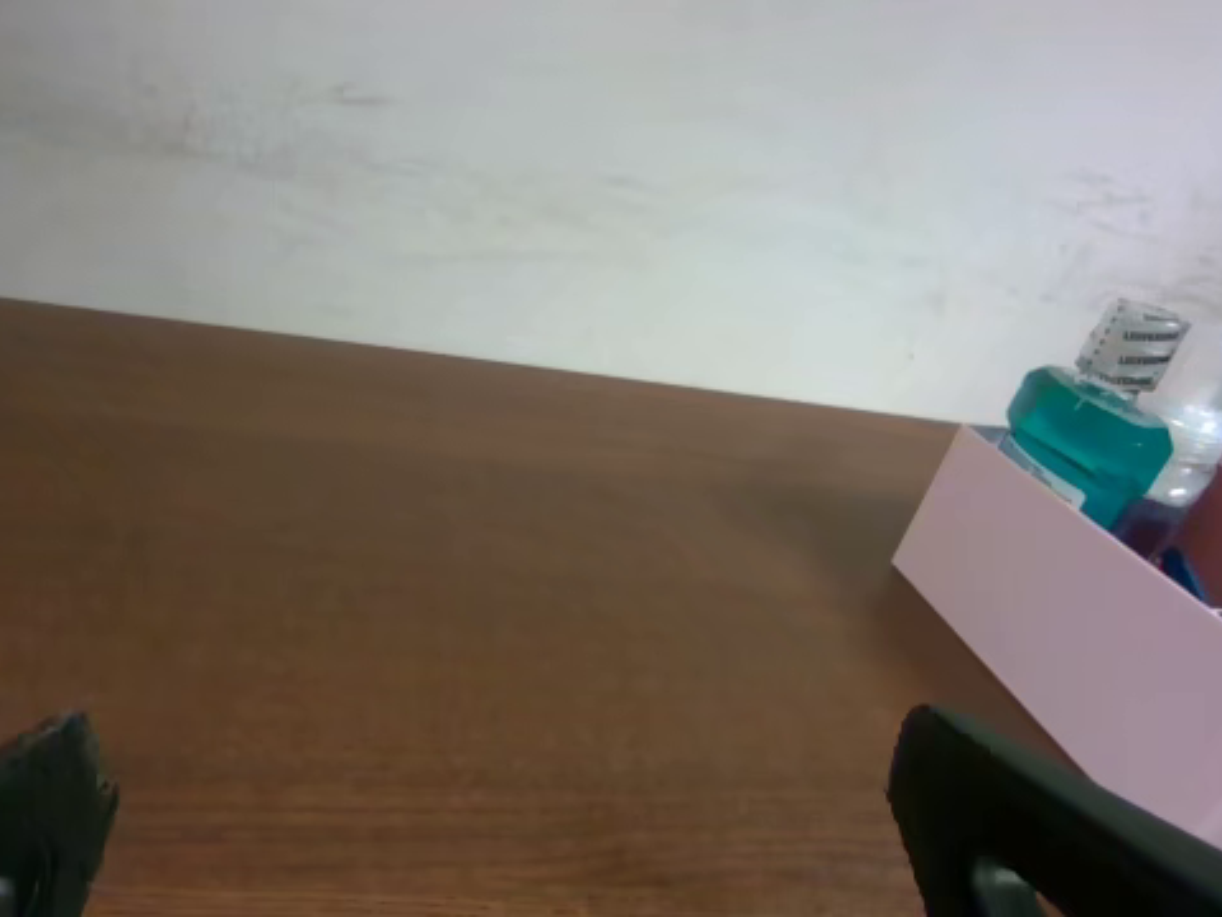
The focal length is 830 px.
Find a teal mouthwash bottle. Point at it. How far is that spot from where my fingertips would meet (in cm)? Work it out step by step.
Where the fingertips would meet: pixel (501, 753), depth: about 9.5 cm
Teal mouthwash bottle: pixel (1093, 444), depth: about 37.7 cm
Forward = object depth - fingertip depth = 37.7 - 9.5 = 28.2 cm
Right of the fingertips: about 26.9 cm
Down from the fingertips: about -4.1 cm
Distance = sqrt(forward^2 + right^2 + down^2) = sqrt(28.2^2 + 26.9^2 + (-4.1)^2) = 39.2 cm
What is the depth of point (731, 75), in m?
0.549
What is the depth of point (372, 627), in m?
0.359
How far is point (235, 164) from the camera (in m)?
0.556
